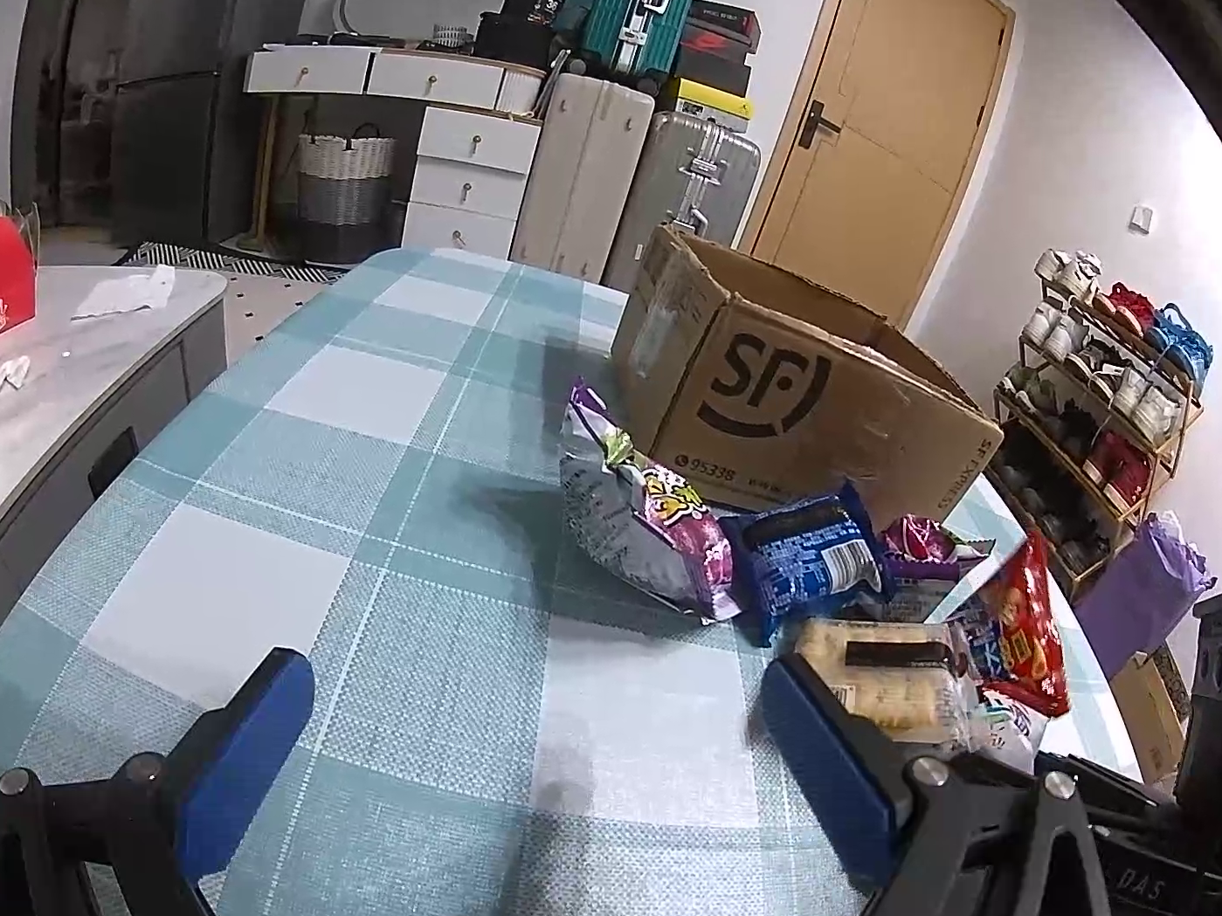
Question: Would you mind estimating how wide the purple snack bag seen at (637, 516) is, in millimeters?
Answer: 50 millimeters.

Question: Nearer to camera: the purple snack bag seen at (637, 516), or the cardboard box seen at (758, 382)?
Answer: The purple snack bag.

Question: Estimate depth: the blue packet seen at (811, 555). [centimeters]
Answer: 22.9 centimeters.

